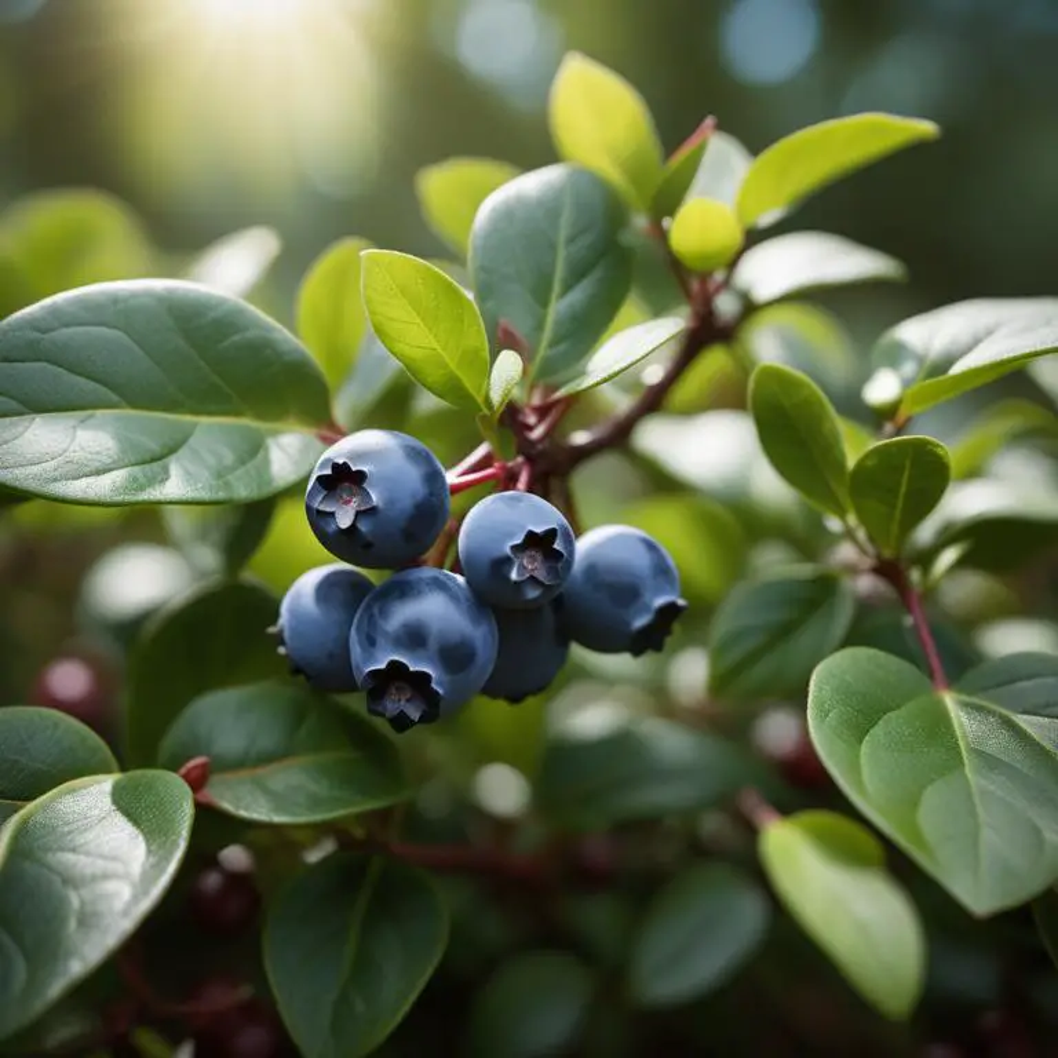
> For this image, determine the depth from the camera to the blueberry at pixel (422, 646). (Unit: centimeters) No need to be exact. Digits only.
14
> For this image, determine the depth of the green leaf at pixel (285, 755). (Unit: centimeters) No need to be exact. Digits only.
16
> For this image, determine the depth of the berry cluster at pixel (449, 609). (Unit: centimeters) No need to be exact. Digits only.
14
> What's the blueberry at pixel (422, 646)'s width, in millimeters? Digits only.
13
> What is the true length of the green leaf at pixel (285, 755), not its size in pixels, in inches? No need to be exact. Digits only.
1
